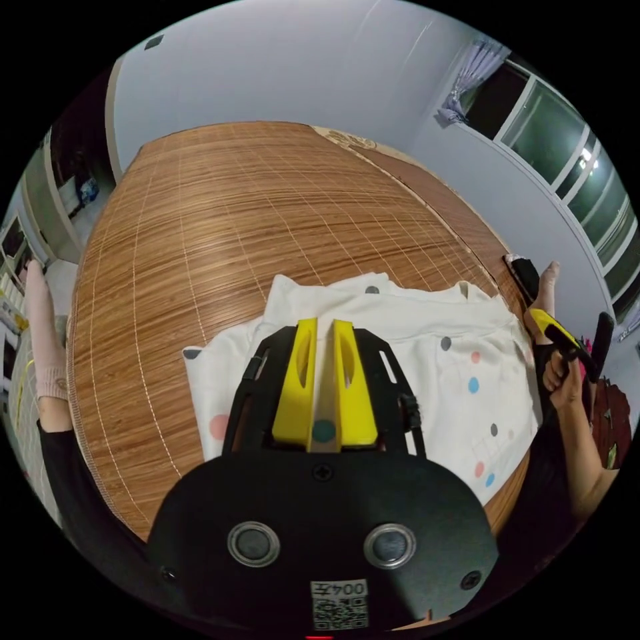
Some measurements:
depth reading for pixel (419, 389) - 21 cm
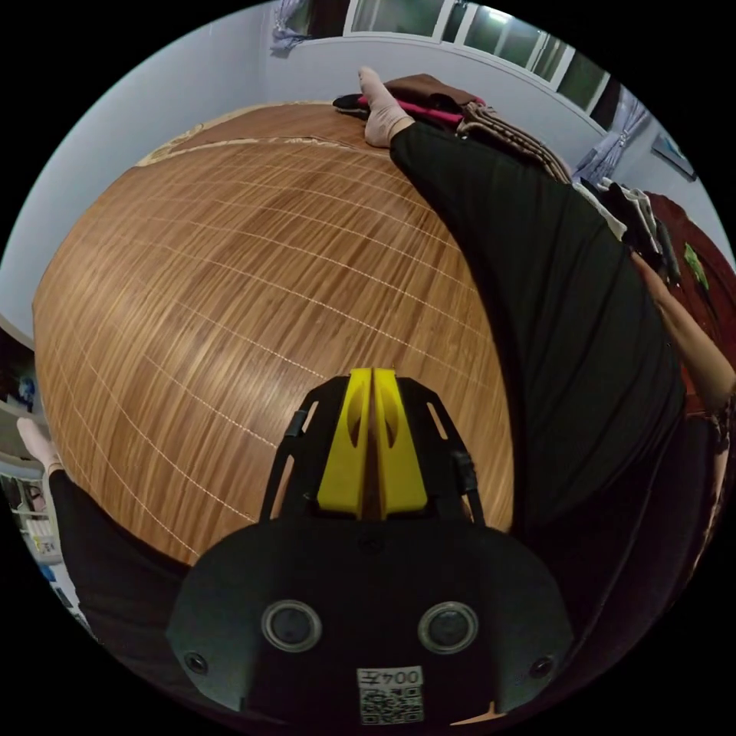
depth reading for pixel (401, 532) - 5 cm
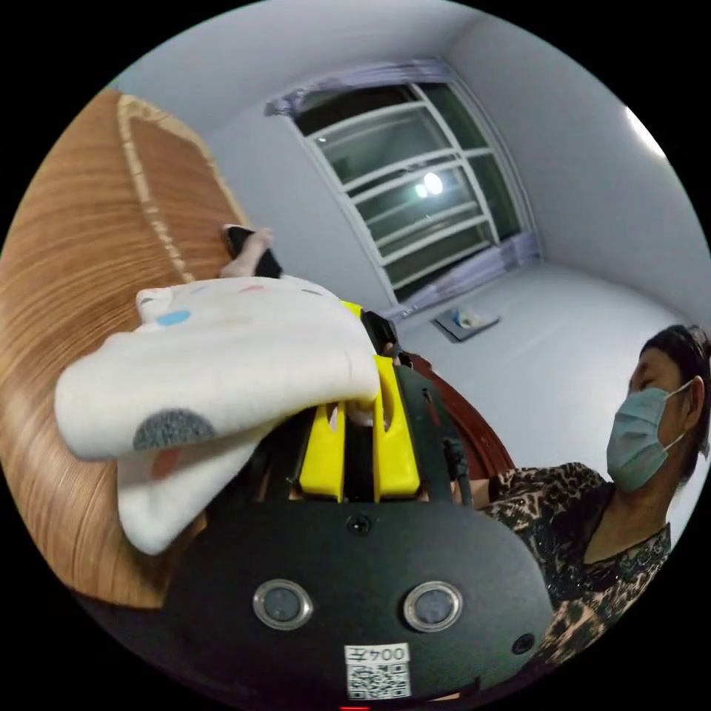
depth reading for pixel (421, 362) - 213 cm
